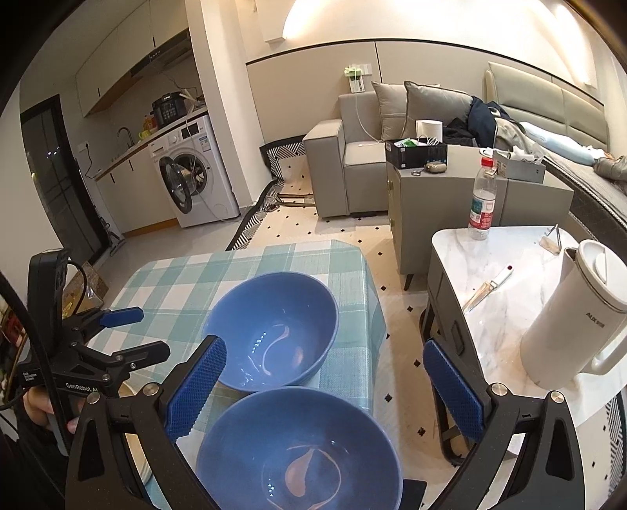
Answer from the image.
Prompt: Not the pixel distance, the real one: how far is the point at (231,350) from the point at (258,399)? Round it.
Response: Approximately 4 inches

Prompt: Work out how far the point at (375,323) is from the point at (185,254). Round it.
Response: Approximately 58 inches

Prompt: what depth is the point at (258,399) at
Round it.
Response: Approximately 7 inches

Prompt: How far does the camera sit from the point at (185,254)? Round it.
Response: Approximately 56 inches

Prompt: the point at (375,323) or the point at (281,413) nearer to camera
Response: The point at (281,413)

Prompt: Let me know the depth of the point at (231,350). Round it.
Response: Approximately 10 inches

